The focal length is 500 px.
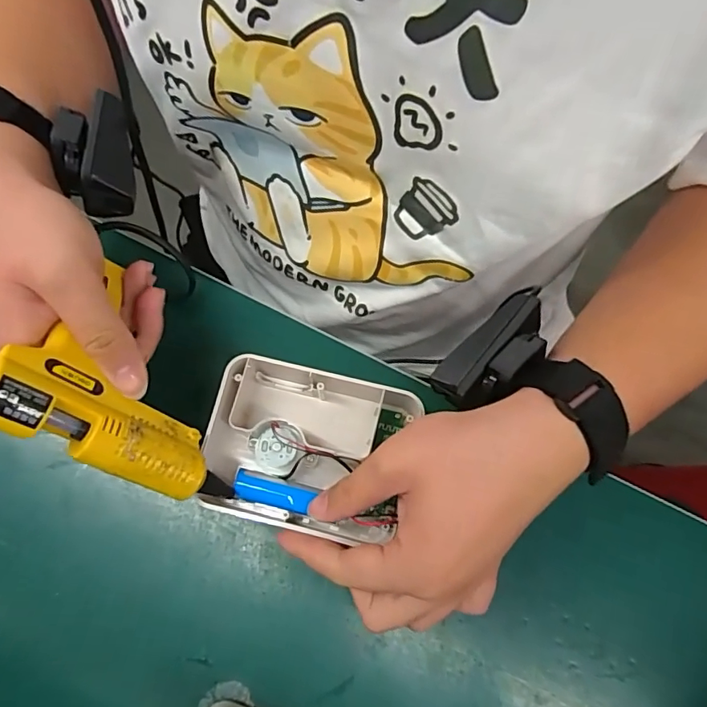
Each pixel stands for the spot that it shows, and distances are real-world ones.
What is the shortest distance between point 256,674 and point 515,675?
6.21 inches

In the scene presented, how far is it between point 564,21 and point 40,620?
0.411 meters

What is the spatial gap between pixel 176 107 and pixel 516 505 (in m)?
0.293

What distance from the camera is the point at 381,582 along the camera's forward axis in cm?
23.3

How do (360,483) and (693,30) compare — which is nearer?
(693,30)

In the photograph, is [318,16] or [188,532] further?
[188,532]

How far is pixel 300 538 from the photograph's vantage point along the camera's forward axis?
0.891 ft

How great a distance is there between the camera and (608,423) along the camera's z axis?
9.32 inches

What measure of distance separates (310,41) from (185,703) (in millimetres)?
361

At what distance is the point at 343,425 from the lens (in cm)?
34.0

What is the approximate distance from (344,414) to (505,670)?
187mm

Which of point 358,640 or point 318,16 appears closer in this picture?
point 318,16

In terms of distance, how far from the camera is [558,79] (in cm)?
21.0

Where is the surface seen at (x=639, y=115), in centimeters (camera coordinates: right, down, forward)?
(11.4, -9.4, 21.6)

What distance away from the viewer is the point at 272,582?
0.999 feet

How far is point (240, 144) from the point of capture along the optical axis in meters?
0.341

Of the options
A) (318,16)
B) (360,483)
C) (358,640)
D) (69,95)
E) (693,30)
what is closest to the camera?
(693,30)

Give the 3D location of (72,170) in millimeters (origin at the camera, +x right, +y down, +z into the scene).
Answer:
(-158, -101, 284)

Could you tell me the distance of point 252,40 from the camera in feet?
0.805

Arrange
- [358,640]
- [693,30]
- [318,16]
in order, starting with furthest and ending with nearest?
[358,640]
[318,16]
[693,30]

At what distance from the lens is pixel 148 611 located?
0.296m

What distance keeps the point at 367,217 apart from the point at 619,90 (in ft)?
0.512

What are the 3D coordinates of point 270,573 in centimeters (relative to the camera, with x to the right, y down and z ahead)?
(-5.4, 14.3, 30.6)
